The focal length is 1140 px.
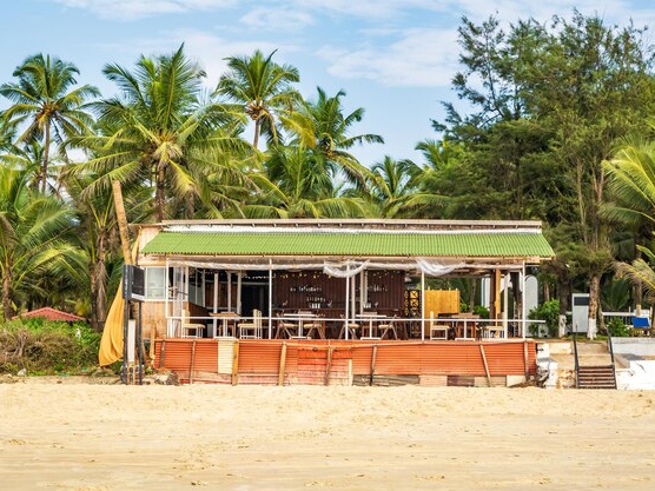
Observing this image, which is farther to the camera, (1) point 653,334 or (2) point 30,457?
(1) point 653,334

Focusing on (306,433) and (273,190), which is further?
(273,190)

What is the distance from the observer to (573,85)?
133 feet

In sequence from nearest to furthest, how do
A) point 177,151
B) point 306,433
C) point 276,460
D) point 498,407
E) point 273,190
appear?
point 276,460 < point 306,433 < point 498,407 < point 177,151 < point 273,190

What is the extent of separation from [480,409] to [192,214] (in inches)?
708

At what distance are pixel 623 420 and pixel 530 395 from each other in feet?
13.8

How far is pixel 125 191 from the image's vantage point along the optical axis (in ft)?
119

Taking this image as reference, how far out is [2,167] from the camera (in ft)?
162

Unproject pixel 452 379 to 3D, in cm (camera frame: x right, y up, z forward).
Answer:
(305, -326, 2763)

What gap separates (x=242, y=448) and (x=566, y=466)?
15.9 ft

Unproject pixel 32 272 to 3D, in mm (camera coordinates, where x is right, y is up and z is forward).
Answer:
(-10359, -951, 39874)

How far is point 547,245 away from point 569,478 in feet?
49.9

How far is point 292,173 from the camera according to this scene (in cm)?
4393

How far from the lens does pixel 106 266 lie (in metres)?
41.7

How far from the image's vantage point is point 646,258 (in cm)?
4122

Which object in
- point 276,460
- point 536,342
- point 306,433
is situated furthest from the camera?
point 536,342

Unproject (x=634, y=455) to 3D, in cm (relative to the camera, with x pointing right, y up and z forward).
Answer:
(445, -304, 1648)

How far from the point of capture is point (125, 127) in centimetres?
3545

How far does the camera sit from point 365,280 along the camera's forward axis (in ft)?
103

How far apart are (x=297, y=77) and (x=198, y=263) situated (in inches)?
785

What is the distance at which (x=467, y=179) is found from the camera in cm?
4252

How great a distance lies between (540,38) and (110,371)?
21.8 metres

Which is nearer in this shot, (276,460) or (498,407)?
(276,460)
